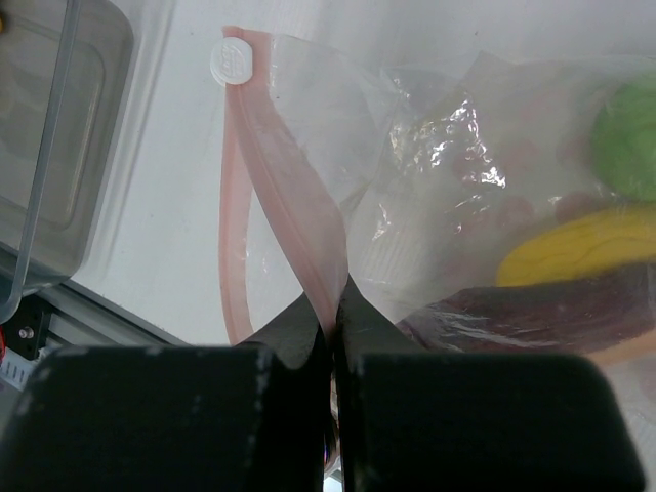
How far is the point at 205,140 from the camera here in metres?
0.321

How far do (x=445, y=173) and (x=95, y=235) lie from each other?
0.316m

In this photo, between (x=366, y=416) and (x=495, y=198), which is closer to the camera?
(x=366, y=416)

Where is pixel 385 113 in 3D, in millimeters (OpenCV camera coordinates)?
(43, -90, 290)

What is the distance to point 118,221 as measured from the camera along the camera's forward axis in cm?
35.8

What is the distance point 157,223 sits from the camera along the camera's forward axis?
0.346 meters

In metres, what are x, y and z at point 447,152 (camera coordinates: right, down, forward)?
(0.085, -0.059, 0.278)

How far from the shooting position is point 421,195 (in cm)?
28.4

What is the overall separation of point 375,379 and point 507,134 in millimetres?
272

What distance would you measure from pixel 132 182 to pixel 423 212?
0.254 meters

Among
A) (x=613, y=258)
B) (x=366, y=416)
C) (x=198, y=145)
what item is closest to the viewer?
(x=366, y=416)

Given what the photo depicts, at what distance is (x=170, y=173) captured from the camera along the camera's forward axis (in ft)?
1.101

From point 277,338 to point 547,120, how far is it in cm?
25.7

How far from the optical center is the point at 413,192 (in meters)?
0.286

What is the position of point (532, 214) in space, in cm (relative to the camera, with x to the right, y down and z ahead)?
(13.8, -1.4, 26.0)

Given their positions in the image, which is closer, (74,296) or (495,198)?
(495,198)

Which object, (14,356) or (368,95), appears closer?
(368,95)

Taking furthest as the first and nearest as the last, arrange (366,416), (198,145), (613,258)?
(198,145), (613,258), (366,416)

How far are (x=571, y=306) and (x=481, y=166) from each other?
0.359 ft

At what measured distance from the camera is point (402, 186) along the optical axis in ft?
0.943

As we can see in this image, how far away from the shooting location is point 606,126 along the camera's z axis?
24.4 centimetres

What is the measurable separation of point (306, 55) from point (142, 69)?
5.66 inches

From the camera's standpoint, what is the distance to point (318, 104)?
0.295m
